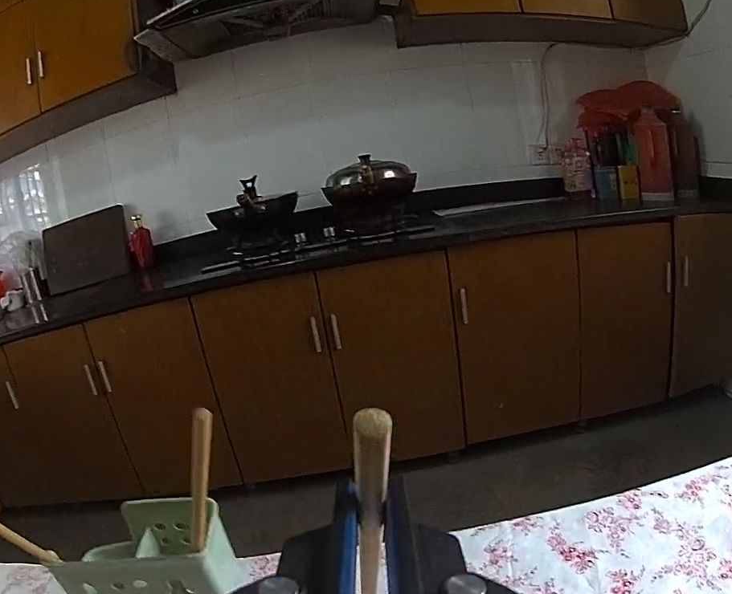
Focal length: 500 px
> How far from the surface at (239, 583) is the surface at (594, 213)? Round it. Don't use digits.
one hundred fifty-two centimetres
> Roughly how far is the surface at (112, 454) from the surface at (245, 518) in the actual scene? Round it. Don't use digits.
fifty-three centimetres
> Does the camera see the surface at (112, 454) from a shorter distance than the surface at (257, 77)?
yes
